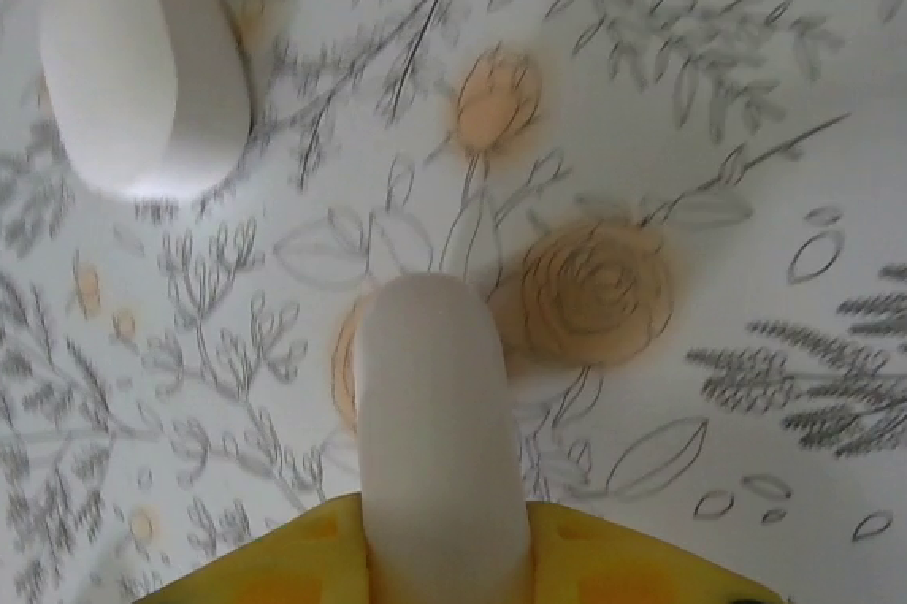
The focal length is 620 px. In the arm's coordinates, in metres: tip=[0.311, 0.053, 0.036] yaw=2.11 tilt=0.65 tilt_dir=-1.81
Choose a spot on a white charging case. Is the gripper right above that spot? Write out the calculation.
White charging case: at (436, 428)
Spot straight below the gripper: (516, 489)
Offset right in the picture ≈ 0.007 m (as if seen from straight overhead; perspective puts the point's pixel left of the landing spot)
Offset up in the picture ≈ 0.019 m
Picture right, in the arm's axes = (cos(yaw), sin(yaw)) = (cos(2.11), sin(2.11)) = (-0.513, 0.858)
Picture up, in the arm's axes = (-sin(yaw), cos(yaw)) = (-0.858, -0.513)
Move = offset right * picture right + offset up * picture up = 0.007 * (-0.513, 0.858) + 0.019 * (-0.858, -0.513) = (-0.020, -0.004) m
Goal = tip + move = (0.311, 0.053) + (-0.020, -0.004) = (0.291, 0.049) m
Length of the move = sqrt((-0.020)^2 + (-0.004)^2) = 0.02040 m
Lined up (within 0.02 m)? 0.02040 >= 0.02, so no
